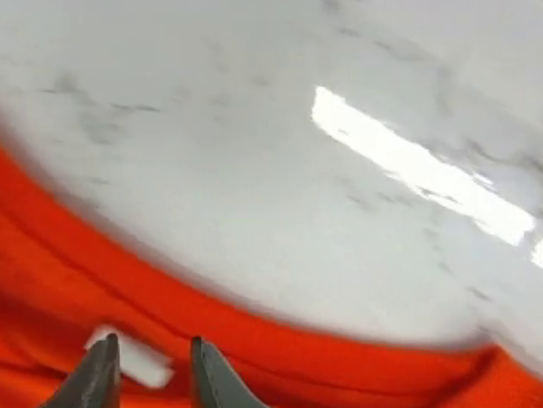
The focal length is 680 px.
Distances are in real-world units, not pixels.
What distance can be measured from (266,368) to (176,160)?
74 mm

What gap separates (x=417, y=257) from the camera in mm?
215

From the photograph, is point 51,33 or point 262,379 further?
point 262,379

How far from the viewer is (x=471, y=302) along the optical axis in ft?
0.72

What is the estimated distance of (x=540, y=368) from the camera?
0.732ft

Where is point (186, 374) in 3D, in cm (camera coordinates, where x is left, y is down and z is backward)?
(2.8, 5.6, -21.8)

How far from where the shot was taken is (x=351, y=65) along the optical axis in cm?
20.2

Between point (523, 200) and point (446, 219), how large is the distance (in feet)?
0.07

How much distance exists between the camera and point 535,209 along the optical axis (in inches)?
8.36

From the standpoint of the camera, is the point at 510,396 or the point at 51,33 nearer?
the point at 51,33

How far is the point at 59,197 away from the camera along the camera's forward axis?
20.8cm

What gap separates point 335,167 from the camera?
20.8cm

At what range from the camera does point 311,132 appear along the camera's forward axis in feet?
0.68

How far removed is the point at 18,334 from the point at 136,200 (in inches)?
2.35

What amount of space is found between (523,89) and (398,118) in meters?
0.03

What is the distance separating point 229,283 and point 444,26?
96mm

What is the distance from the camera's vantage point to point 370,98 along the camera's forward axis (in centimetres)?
20.5

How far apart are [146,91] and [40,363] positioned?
3.72 inches

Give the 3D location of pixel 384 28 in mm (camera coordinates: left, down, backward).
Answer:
(-30, -48, -201)

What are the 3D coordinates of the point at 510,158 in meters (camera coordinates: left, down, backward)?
(-0.068, -0.012, -0.209)
